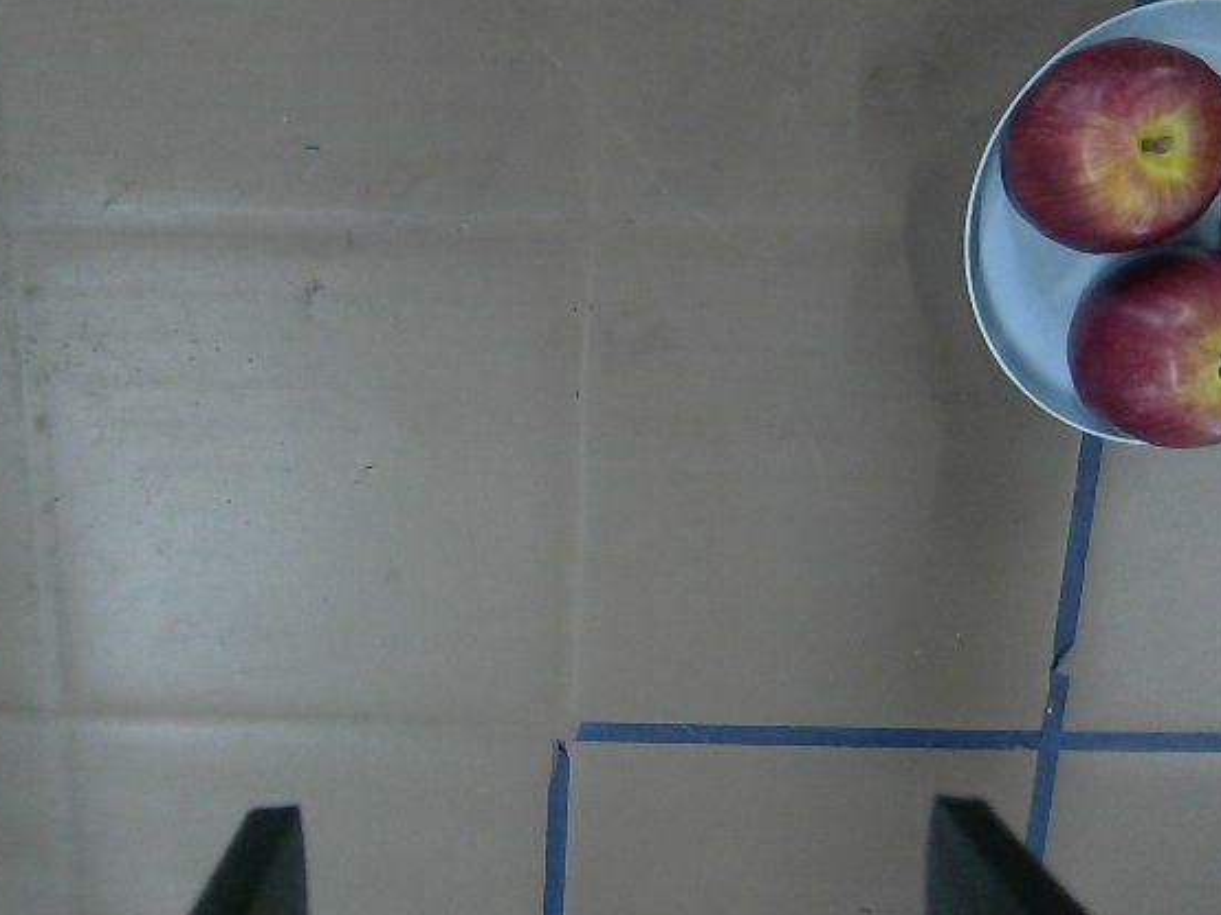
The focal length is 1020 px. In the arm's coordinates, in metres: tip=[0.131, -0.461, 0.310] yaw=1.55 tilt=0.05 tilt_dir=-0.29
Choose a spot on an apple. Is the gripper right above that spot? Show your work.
Apple: pixel (1118, 139)
Spot straight below the gripper: (573, 487)
Offset right in the picture ≈ 0.198 m
Offset up in the picture ≈ 0.140 m
Picture right, in the arm's axes = (cos(yaw), sin(yaw)) = (cos(1.55), sin(1.55)) = (0.021, 1.000)
Picture up, in the arm's axes = (-sin(yaw), cos(yaw)) = (-1.000, 0.021)
Move = offset right * picture right + offset up * picture up = 0.198 * (0.021, 1.000) + 0.140 * (-1.000, 0.021) = (-0.136, 0.201) m
Goal = tip + move = (0.131, -0.461) + (-0.136, 0.201) = (-0.005, -0.260) m
Length of the move = sqrt((-0.136)^2 + 0.201^2) = 0.243 m
Lined up (within 0.02 m)? 0.243 >= 0.02, so no
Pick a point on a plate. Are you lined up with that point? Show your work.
Plate: pixel (1026, 280)
Spot straight below the gripper: (573, 487)
Offset right in the picture ≈ 0.196 m
Offset up in the picture ≈ 0.091 m
Picture right, in the arm's axes = (cos(yaw), sin(yaw)) = (cos(1.55), sin(1.55)) = (0.021, 1.000)
Picture up, in the arm's axes = (-sin(yaw), cos(yaw)) = (-1.000, 0.021)
Move = offset right * picture right + offset up * picture up = 0.196 * (0.021, 1.000) + 0.091 * (-1.000, 0.021) = (-0.087, 0.198) m
Goal = tip + move = (0.131, -0.461) + (-0.087, 0.198) = (0.044, -0.263) m
Length of the move = sqrt((-0.087)^2 + 0.198^2) = 0.216 m
Lined up (within 0.02 m)? 0.216 >= 0.02, so no
